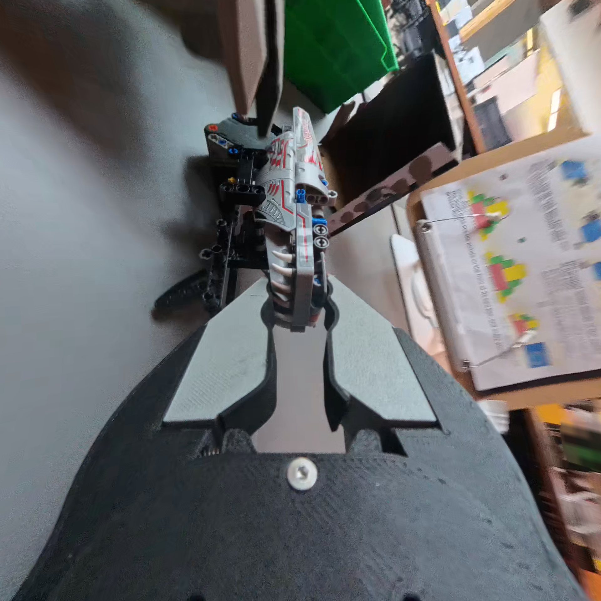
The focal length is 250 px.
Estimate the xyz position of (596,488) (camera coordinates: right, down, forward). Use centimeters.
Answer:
(146.8, 93.3, 125.2)

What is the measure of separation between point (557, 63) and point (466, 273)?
751.0 cm

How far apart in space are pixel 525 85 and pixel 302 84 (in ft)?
14.22

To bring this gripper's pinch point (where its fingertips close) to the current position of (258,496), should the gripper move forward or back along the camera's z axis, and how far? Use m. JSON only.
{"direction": "back", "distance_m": 0.106}

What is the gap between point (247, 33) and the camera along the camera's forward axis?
109 millimetres

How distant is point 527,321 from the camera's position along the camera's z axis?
13.00 inches

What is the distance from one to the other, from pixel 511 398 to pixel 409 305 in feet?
0.59

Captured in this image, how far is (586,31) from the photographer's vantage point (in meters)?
4.40

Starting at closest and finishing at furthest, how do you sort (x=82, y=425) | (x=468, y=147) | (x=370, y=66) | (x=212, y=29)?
1. (x=82, y=425)
2. (x=212, y=29)
3. (x=370, y=66)
4. (x=468, y=147)

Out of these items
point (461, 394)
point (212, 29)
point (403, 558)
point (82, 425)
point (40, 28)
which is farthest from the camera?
point (212, 29)

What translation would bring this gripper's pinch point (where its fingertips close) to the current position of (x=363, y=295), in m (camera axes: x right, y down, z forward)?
(0.083, 0.007, 0.177)

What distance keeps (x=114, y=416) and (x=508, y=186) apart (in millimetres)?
456

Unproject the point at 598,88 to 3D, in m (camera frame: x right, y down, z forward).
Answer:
(5.028, -3.573, 4.248)

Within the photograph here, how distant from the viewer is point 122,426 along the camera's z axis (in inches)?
2.42

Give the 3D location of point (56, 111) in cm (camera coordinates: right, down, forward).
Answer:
(-13.0, -10.1, 13.5)

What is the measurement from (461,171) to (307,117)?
0.910ft

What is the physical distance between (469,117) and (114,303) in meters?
1.94

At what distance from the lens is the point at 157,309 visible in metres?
0.15

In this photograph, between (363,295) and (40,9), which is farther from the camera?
(363,295)

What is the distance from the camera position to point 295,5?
0.801ft

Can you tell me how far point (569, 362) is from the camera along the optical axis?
32.1 centimetres

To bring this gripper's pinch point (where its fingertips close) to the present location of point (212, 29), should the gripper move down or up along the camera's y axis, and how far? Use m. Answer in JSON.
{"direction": "up", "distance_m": 0.195}

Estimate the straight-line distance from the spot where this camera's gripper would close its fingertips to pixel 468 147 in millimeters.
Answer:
1943

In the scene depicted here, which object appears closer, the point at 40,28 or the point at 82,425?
the point at 82,425

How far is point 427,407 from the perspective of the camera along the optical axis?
6.7 centimetres

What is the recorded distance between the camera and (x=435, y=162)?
0.703 ft
